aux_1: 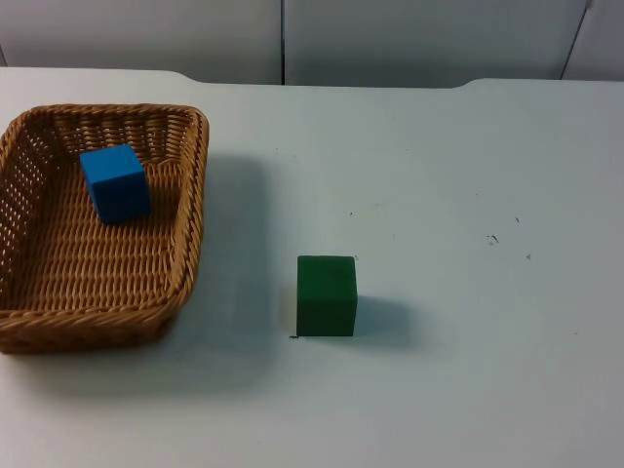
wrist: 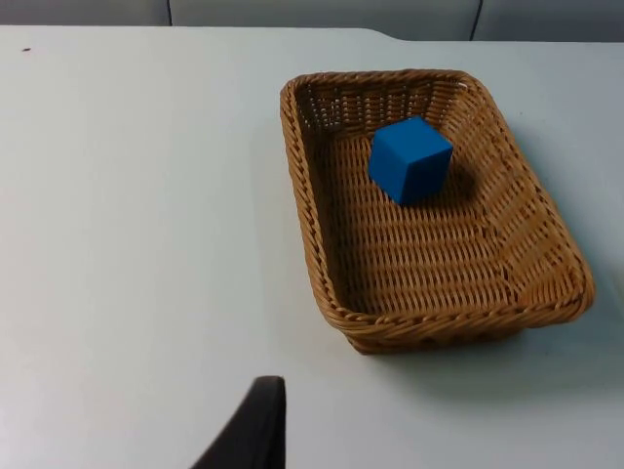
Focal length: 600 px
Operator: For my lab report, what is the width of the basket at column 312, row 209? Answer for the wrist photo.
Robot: about 0.20m
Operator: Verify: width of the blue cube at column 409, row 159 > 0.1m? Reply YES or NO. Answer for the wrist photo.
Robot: NO
